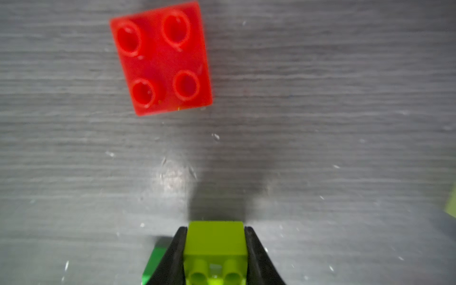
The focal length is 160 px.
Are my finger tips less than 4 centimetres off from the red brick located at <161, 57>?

No

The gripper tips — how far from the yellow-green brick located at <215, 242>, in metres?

Close to 0.017 metres.

